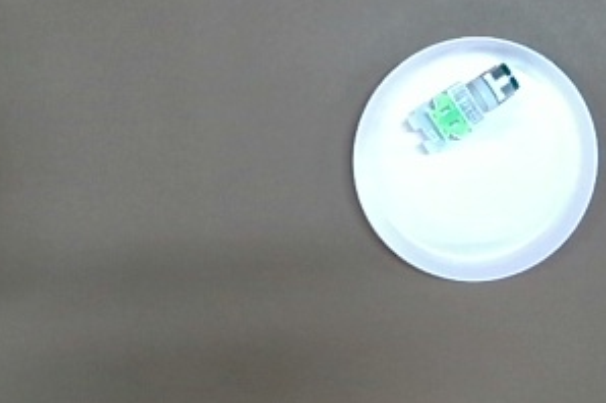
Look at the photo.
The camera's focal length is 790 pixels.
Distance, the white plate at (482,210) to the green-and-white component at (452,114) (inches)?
3.2 inches

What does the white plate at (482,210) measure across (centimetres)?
18.3 centimetres

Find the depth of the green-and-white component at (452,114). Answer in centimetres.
57.8 centimetres

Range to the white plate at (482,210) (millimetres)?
611 millimetres

